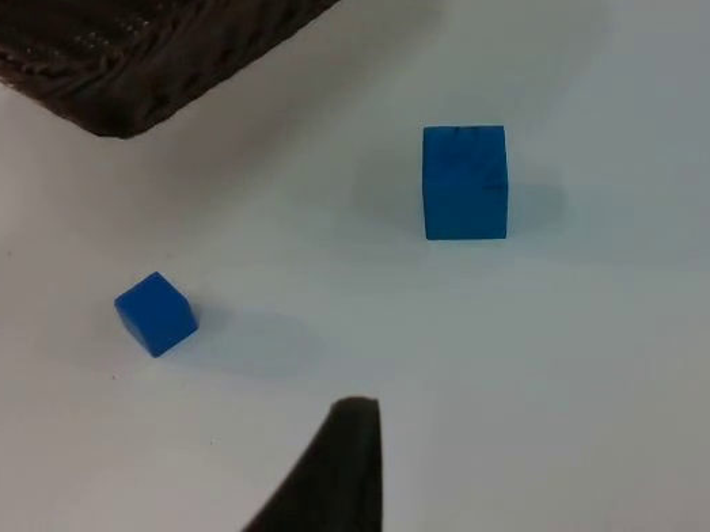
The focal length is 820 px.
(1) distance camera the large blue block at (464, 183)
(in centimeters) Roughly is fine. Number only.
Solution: 47
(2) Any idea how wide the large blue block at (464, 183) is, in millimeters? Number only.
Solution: 48
